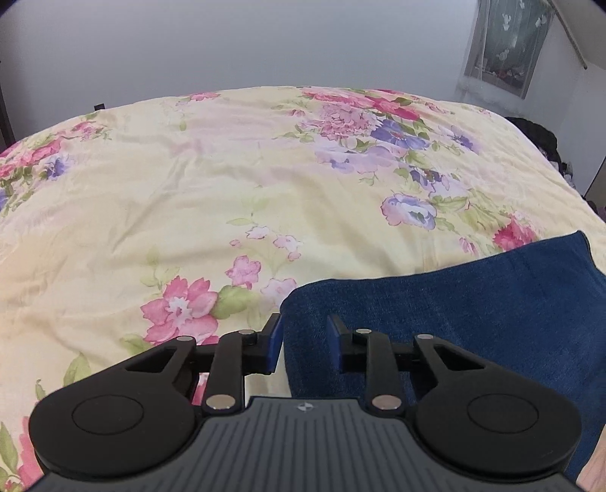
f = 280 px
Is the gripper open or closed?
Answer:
The gripper is open, with a gap between its two fingers.
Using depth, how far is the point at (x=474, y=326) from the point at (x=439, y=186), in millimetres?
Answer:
219 mm.
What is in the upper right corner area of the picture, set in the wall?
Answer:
It looks like a window with a patterned curtain over it.
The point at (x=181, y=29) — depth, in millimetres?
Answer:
1066 mm.
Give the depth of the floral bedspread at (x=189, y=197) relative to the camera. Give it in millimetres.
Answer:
311 mm.
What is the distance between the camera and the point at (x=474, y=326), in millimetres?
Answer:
217 mm.
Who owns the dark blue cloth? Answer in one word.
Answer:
Unknown
